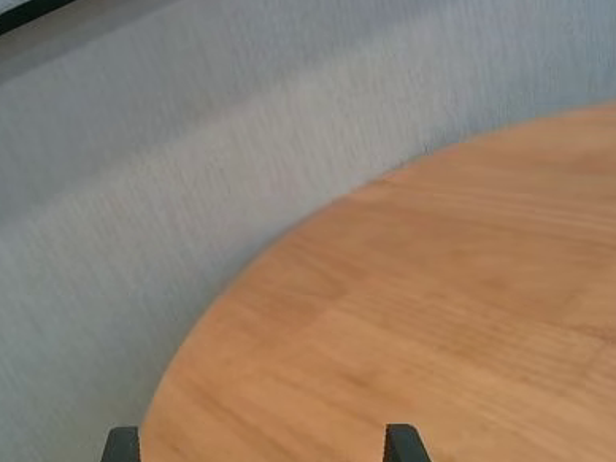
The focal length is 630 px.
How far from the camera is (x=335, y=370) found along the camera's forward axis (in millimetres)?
385

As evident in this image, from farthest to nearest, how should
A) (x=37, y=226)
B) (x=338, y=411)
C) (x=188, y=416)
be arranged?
(x=37, y=226) > (x=188, y=416) > (x=338, y=411)

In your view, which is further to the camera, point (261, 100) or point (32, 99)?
point (261, 100)

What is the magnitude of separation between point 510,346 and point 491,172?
0.210 meters

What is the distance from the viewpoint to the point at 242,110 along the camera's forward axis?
0.511 metres

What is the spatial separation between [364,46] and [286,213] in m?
0.154

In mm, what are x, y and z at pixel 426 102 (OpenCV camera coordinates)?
(104, -115, 591)

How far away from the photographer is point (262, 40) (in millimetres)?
501

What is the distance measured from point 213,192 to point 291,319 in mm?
140

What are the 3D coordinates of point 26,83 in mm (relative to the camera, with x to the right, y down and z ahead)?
(-199, -105, 426)

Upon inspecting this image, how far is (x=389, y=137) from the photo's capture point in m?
0.586

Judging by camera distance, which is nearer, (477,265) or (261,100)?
(477,265)

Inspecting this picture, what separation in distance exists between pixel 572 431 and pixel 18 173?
0.389 meters

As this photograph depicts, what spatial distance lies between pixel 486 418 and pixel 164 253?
296mm

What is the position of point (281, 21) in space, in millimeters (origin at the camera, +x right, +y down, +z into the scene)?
(-22, -164, 503)

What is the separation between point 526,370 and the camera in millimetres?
342

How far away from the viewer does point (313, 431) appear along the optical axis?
0.346 metres

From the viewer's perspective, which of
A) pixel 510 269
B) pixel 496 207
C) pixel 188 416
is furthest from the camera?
pixel 496 207

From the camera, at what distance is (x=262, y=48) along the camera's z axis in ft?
1.648

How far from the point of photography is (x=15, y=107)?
0.427m

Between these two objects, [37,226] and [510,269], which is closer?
[510,269]

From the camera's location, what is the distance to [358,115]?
1.845ft

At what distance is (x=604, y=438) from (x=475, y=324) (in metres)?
0.103
